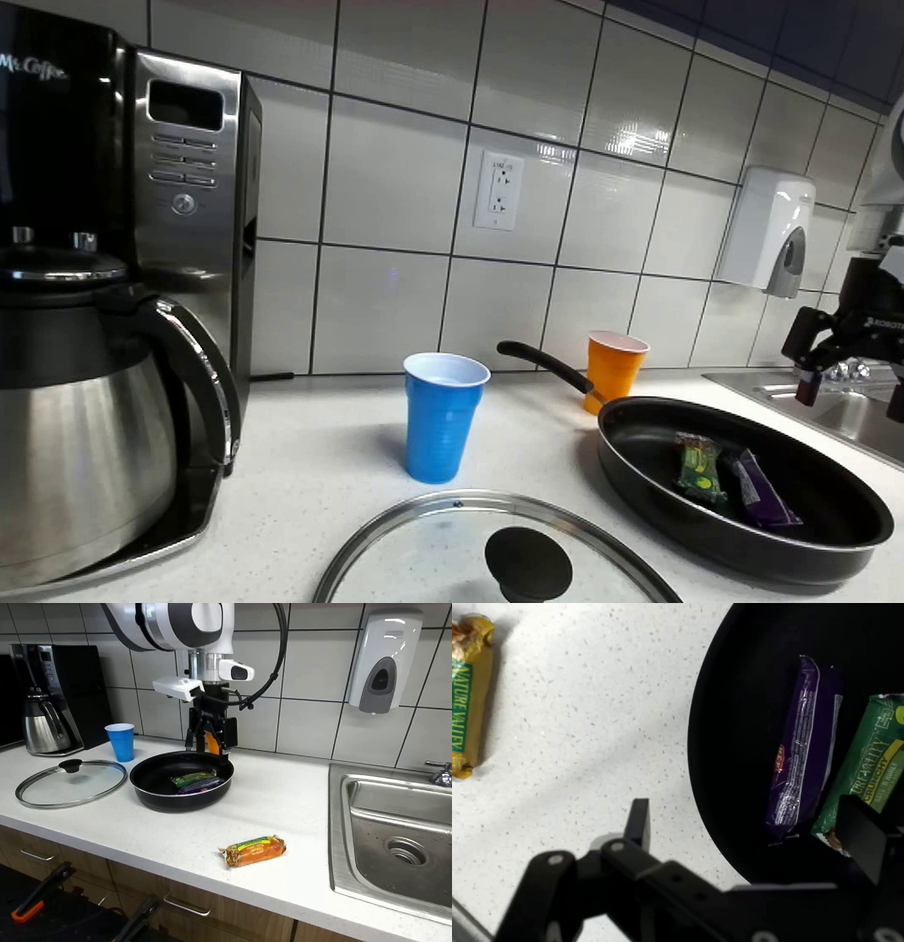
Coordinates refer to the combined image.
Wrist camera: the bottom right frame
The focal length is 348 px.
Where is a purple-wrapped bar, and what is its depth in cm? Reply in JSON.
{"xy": [801, 752], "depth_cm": 25.2}
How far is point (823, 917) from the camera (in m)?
0.084
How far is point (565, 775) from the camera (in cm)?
28.8
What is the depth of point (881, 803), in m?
0.269
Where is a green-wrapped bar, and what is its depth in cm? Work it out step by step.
Location: (877, 752)
Opposite edges: (847, 752), (897, 782)
Span in the image = √((897 − 847)² + (782 − 752)²) = 58 px
Physical span ≈ 4.3 cm
Distance = focal length × physical span / span in the image = 348 × 4.3 / 58 = 25.8 cm
